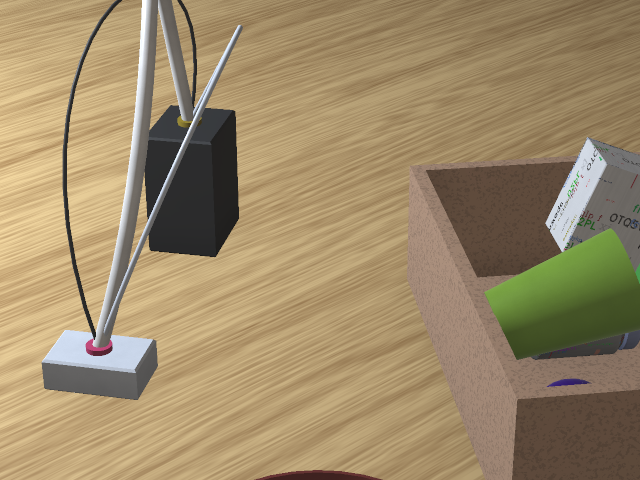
How much farther from the camera is the point at <225, 361> than the cup at <569, 298>?
18 centimeters
Depth order question: does the point at <549, 318> come after the point at <423, 289> going away from the camera?
No
Can you tell if the point at <438, 257> is closer to the camera than the point at <174, 222>?
Yes
Guess how far the point at <510, 172> is from the lens.
138 centimeters
The point at <105, 309> is how far from the camera?
124 centimeters
